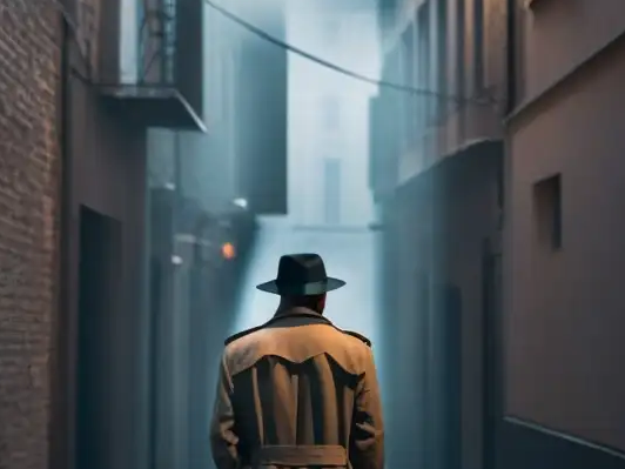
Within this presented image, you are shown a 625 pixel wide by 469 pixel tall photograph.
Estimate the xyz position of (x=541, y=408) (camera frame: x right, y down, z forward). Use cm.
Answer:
(157, 119, 1112)

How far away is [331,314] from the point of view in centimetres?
4080

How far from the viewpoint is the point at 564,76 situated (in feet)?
33.3

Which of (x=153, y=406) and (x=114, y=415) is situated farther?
(x=153, y=406)

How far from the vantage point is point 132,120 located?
13570mm

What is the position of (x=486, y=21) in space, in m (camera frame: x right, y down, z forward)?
(1.71, -2.08, 15.85)

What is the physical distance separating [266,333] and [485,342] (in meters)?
8.92

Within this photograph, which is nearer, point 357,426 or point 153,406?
point 357,426

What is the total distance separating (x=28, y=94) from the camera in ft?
32.6

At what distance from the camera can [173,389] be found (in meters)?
17.7

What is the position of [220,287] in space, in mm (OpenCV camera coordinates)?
(-1337, 767, 23613)

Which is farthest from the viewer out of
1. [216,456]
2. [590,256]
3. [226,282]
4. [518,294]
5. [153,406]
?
[226,282]

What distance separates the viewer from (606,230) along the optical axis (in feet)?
30.4

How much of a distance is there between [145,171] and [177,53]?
1.27 metres

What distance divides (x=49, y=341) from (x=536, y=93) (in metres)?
3.70

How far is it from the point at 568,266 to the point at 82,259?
4339 millimetres

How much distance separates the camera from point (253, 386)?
274 inches

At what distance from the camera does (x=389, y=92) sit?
24.4m

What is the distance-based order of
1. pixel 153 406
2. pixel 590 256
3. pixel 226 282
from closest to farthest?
pixel 590 256 → pixel 153 406 → pixel 226 282

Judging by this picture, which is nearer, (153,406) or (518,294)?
(518,294)

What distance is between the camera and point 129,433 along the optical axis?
13596mm

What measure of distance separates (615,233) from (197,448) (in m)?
12.4

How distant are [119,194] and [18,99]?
360 cm
